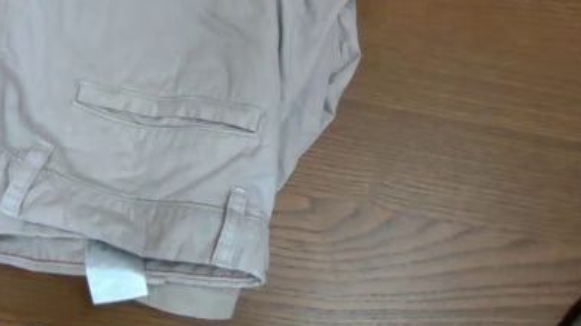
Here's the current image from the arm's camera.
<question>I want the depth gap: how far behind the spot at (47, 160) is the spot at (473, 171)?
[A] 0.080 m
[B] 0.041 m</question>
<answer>[A]</answer>
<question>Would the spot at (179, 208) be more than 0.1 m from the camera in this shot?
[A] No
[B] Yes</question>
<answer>[B]</answer>
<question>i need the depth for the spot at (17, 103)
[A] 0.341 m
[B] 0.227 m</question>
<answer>[A]</answer>
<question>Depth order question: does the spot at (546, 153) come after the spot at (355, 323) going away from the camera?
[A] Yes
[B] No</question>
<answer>[A]</answer>
